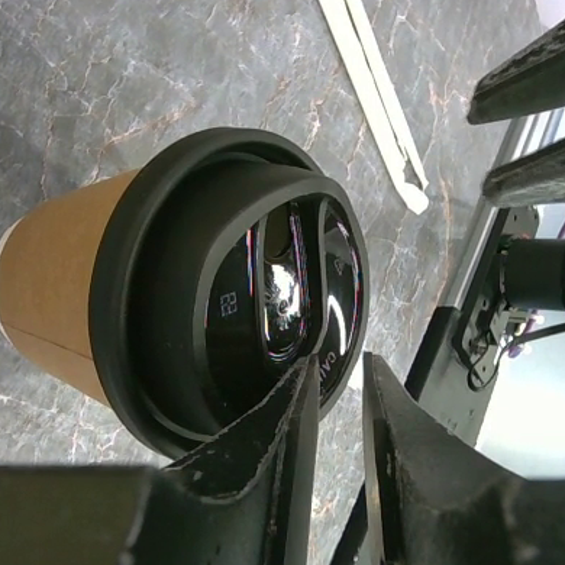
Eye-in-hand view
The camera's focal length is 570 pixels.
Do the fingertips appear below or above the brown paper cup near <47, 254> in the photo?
Below.
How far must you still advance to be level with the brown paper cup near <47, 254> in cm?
Approx. 2.3 cm.
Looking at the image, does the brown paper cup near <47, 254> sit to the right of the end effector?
no
